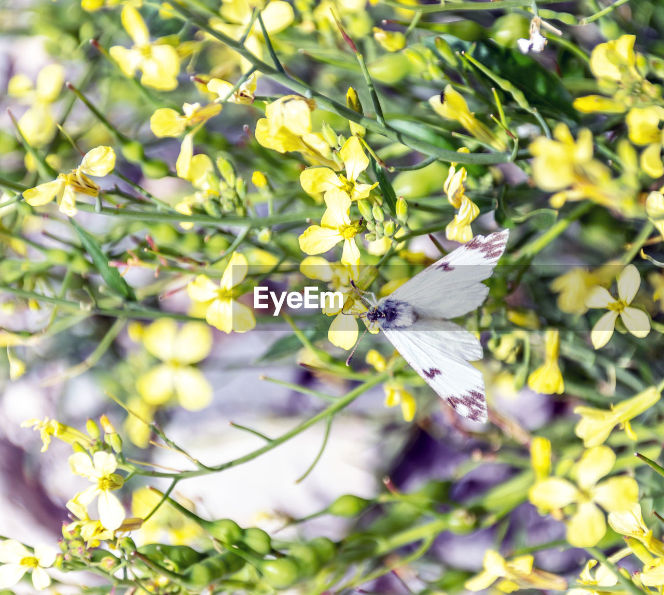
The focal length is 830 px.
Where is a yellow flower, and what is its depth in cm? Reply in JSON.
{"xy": [586, 496], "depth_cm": 16.4}
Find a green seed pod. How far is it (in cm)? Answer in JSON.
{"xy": [347, 506], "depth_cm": 19.0}
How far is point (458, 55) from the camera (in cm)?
17.1
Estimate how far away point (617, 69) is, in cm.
16.6
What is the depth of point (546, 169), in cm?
11.7
